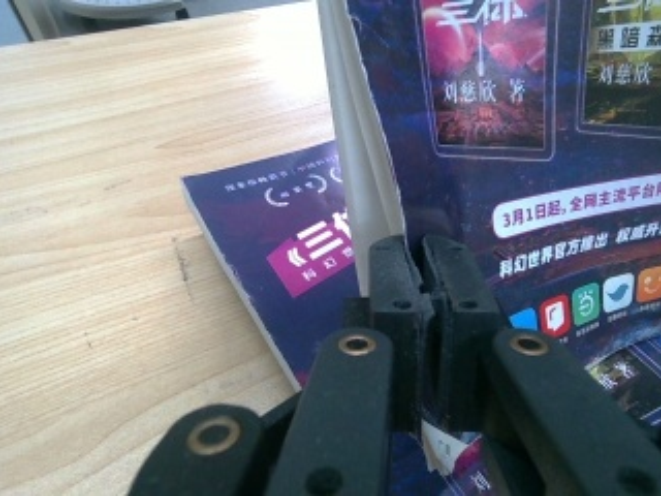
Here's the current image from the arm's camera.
Depth-wise, which is further back, pixel x=436, y=34 or the cover near x=633, y=156? Format: JSON
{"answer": "cover near x=633, y=156"}
I need to know which is nearer the camera, pixel x=488, y=21 or pixel x=284, y=298. Format: JSON
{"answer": "pixel x=488, y=21"}
What's the distance from my viewpoint to pixel x=463, y=366 (centimetres)? Format: JSON
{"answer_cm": 8}
